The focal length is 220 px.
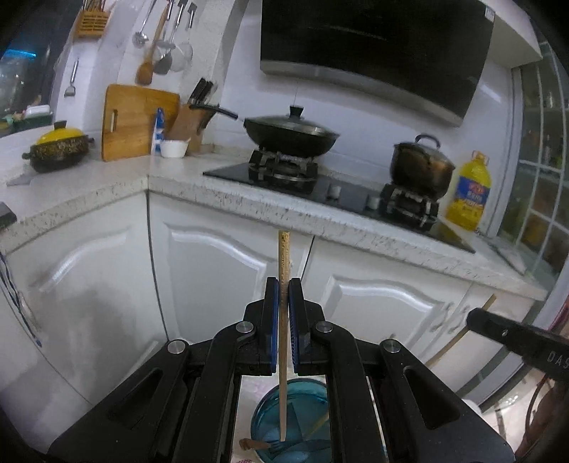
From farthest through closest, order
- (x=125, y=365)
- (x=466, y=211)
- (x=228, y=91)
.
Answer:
1. (x=228, y=91)
2. (x=466, y=211)
3. (x=125, y=365)

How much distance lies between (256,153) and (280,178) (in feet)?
0.54

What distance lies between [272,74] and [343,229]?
814 millimetres

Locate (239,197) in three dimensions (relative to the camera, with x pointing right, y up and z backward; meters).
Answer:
(-0.083, 0.069, -0.424)

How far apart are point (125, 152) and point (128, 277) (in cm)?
45.2

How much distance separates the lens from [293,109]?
0.64m

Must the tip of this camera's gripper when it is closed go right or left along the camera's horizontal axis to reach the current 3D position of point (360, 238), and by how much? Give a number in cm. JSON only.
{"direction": "right", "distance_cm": 15.0}

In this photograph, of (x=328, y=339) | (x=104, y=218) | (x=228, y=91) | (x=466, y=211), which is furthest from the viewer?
(x=228, y=91)

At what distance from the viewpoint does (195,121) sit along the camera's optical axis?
2.396ft

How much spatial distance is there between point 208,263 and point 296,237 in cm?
24.5

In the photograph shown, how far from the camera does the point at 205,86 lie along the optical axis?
0.68 m

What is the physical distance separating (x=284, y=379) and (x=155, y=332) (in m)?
0.78

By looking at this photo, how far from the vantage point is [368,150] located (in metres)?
0.85

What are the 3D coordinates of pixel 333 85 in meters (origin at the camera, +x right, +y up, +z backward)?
(0.223, 0.637, -0.776)

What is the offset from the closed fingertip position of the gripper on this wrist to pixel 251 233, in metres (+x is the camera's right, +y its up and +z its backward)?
(-0.065, 0.033, -0.342)

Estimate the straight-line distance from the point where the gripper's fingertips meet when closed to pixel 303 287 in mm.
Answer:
381

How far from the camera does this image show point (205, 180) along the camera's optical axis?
1.568 feet

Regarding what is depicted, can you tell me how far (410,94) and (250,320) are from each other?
941 millimetres

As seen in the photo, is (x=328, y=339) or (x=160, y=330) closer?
(x=328, y=339)

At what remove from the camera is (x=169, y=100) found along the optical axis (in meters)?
0.71

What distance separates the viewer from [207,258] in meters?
0.53

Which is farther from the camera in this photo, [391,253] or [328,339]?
[391,253]

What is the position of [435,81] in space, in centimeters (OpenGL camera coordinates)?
(59.3, 58.3, -52.7)

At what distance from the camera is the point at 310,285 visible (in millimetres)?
489

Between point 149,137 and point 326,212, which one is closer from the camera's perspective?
point 326,212

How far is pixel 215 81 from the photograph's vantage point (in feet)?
2.59

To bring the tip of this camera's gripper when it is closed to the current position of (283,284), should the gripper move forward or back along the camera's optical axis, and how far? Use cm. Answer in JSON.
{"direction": "back", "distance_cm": 1.8}
